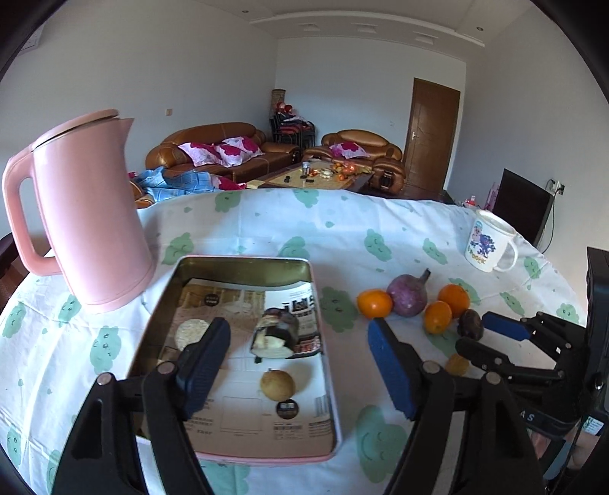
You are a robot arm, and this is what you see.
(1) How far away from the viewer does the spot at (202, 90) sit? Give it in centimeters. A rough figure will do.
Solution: 226 centimeters
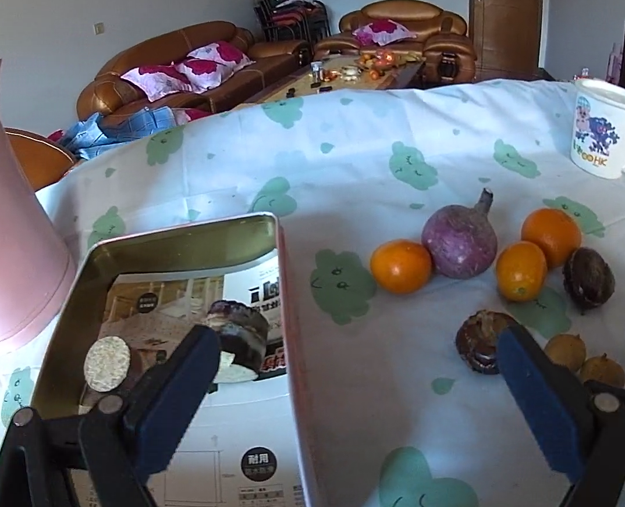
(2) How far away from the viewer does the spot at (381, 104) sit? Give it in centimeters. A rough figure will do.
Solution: 35 centimeters
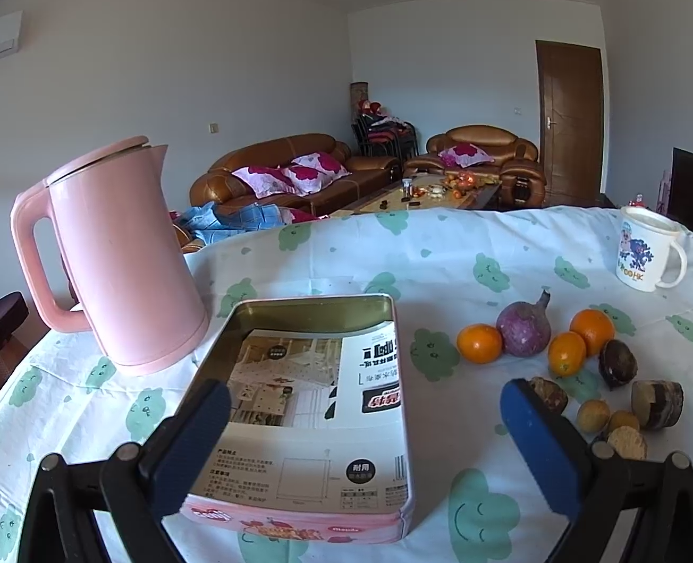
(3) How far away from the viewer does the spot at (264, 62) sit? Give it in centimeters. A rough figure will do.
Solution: 274 centimeters
